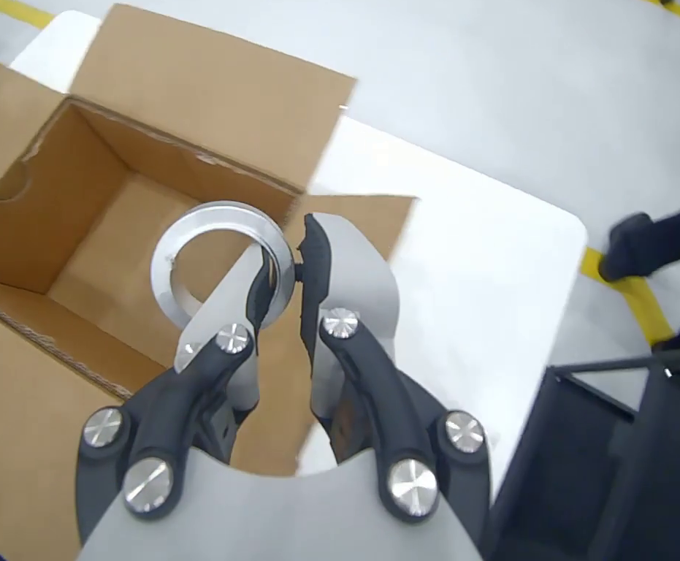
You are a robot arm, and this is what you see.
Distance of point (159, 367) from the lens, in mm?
405 millimetres
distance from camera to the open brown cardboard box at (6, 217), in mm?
322 millimetres
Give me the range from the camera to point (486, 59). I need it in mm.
1331 millimetres
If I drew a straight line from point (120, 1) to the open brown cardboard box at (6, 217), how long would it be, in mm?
1638 millimetres
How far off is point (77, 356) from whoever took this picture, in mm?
289 millimetres
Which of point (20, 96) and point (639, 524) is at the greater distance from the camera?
point (639, 524)
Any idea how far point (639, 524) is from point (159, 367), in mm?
799 millimetres
